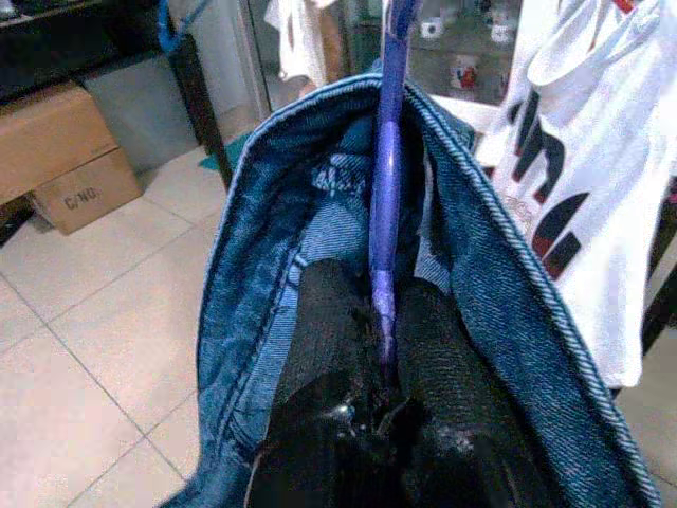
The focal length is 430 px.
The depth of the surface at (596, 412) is 6.0 cm.
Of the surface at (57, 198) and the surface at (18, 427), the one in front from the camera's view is the surface at (18, 427).
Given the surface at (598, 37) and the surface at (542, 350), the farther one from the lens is the surface at (598, 37).
